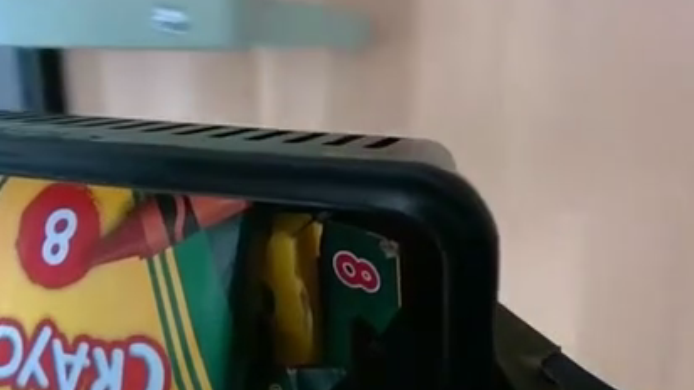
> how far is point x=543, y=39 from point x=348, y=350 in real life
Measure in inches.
8.2
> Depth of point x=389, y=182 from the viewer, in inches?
2.8
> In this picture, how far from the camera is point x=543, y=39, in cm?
25.8
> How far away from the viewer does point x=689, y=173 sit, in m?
0.245
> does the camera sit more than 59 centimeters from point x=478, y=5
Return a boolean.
False
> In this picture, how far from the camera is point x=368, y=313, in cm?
10.3
